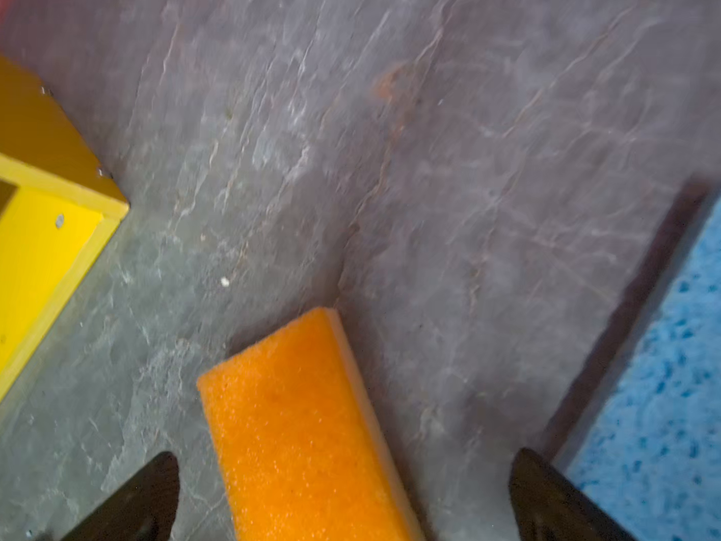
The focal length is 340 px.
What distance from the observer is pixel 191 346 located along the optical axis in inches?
7.28

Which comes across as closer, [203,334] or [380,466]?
[380,466]

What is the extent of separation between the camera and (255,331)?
0.173 m

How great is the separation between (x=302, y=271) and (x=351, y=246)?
0.028 m

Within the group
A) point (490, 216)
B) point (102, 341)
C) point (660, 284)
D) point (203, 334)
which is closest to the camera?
point (660, 284)

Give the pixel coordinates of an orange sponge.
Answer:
(313,452)

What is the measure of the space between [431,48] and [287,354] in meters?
0.150

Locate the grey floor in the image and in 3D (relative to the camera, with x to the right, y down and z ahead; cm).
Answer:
(440, 160), at (3.5, -4.6, 15.6)

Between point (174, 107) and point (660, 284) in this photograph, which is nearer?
point (660, 284)

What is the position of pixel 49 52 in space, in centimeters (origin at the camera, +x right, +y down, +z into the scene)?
(-28.4, -18.5, 29.5)

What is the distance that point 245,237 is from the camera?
0.186m

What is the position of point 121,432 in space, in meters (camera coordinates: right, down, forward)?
(-0.140, 0.088, 0.191)

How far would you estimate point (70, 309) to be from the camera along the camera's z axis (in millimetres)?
226

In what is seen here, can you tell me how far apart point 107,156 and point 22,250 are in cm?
9.1

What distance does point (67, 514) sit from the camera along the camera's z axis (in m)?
0.194

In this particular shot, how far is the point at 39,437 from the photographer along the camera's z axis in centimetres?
21.4

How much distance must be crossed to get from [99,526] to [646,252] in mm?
171

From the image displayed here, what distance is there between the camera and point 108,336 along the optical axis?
0.684 feet

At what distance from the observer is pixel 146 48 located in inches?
9.63
